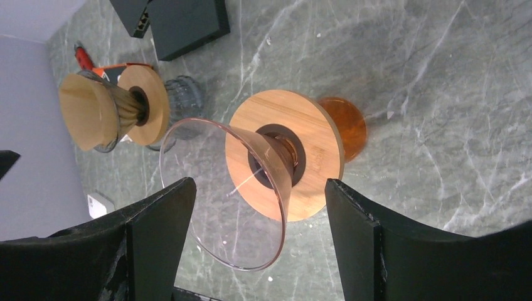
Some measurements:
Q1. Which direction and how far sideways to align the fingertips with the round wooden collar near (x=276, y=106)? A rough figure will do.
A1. right by 1 centimetre

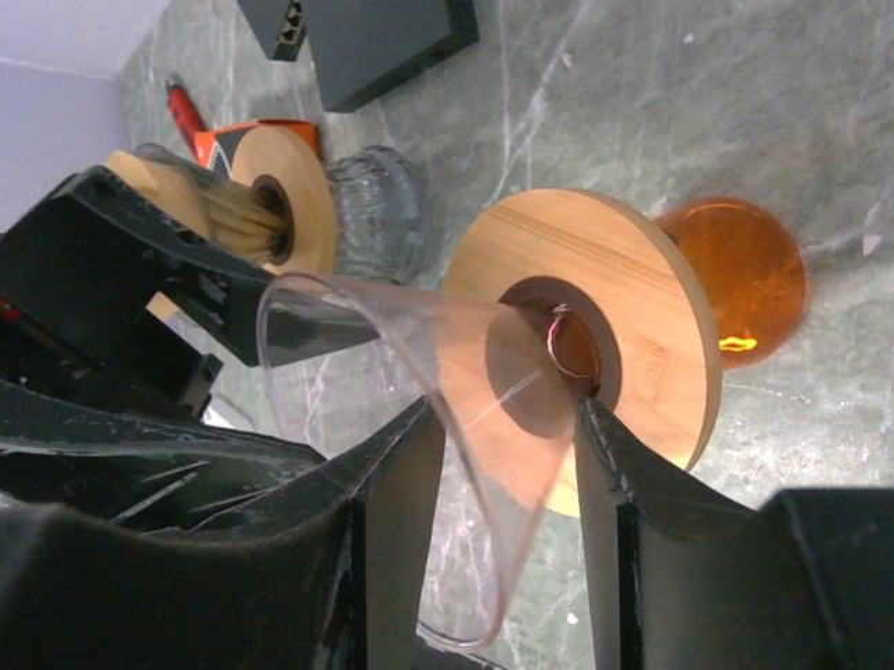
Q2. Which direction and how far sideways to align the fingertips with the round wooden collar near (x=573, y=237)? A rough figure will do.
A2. right by 2 centimetres

